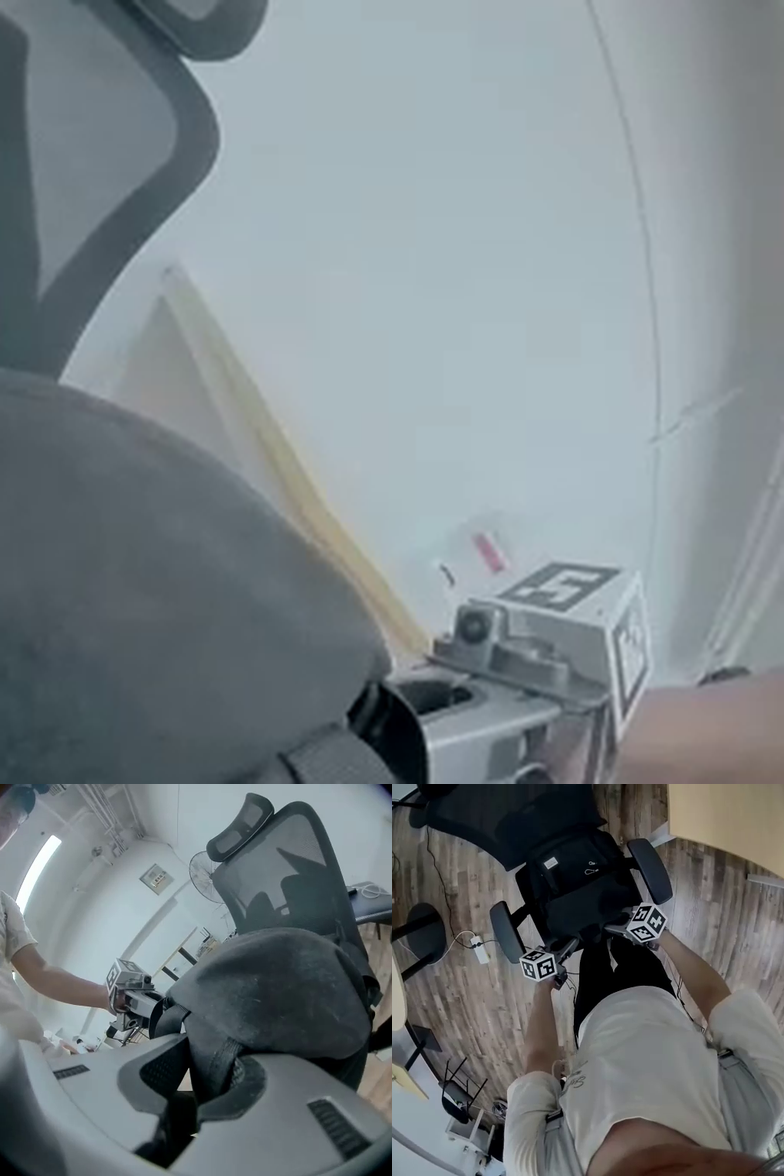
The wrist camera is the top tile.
The estimated depth of the surface at (352, 407) from the camera is 5.8 feet.
The range from the camera to the surface at (9, 355) is 1.3 feet.
The estimated depth of the surface at (606, 359) from the camera is 7.3 feet.
Of the surface at (676, 500) and the surface at (561, 228), the one sitting further away is the surface at (676, 500).
The estimated depth of the surface at (472, 211) from the camera is 5.4 feet.
The distance from the camera to the surface at (517, 180) is 5.4 feet.
The distance of the surface at (561, 228) from the surface at (352, 407) is about 2.9 feet.
